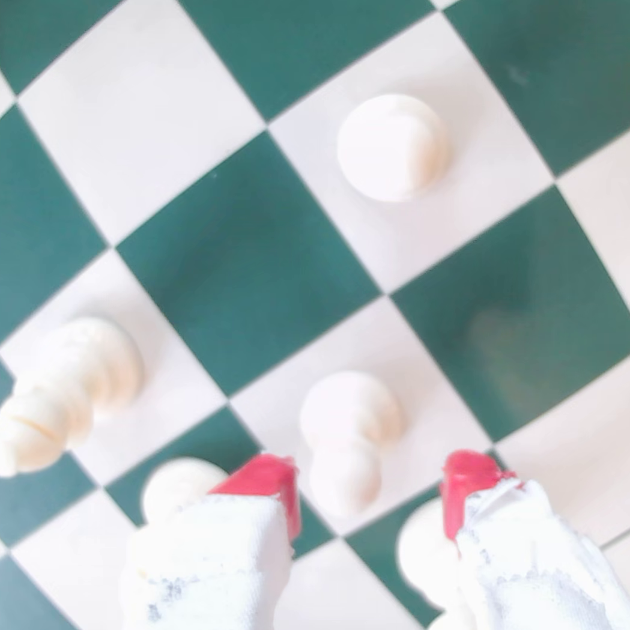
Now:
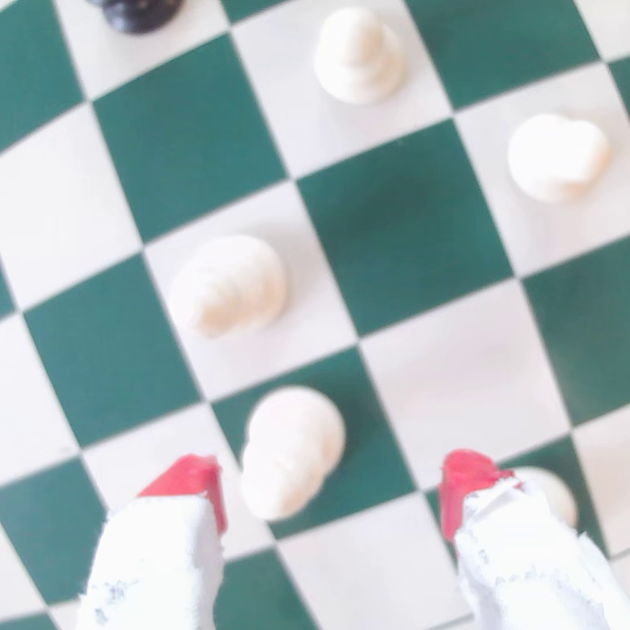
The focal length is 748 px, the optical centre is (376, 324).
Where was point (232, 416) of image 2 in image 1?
[127, 497]
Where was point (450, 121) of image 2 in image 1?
[265, 134]
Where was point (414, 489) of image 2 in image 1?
[333, 536]
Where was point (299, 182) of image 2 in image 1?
[119, 248]
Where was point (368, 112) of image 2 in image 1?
[172, 148]
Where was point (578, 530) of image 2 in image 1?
hidden
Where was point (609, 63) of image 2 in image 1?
[445, 10]
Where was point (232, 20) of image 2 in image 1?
[17, 90]
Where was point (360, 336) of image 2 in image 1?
[228, 394]
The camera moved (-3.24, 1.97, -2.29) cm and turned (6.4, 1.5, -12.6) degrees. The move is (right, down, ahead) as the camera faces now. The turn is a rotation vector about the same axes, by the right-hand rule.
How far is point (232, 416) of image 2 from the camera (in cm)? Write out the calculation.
In image 1: (127, 497)
Lens distortion: too large to triangulate
Estimated depth ≈ 16.5 cm
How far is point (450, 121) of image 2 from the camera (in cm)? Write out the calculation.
In image 1: (265, 134)
Lens distortion: too large to triangulate
Estimated depth ≈ 15.3 cm
